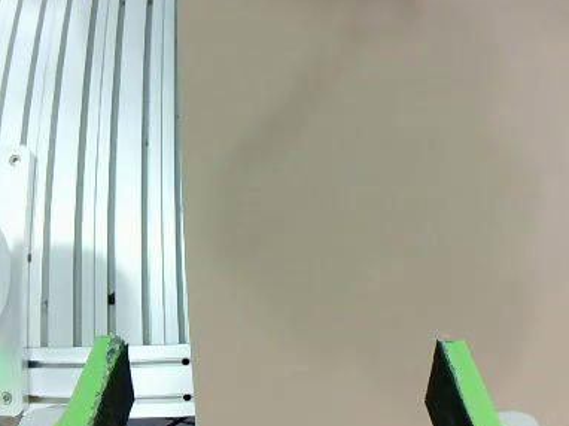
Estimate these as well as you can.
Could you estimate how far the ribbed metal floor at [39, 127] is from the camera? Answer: 18.8 in
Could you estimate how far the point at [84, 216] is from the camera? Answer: 17.9 in
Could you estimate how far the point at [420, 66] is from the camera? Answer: 14.1 in
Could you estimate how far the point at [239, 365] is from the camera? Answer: 11.5 in
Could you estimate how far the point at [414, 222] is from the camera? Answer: 12.7 in
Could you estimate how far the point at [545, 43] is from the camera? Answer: 14.8 in
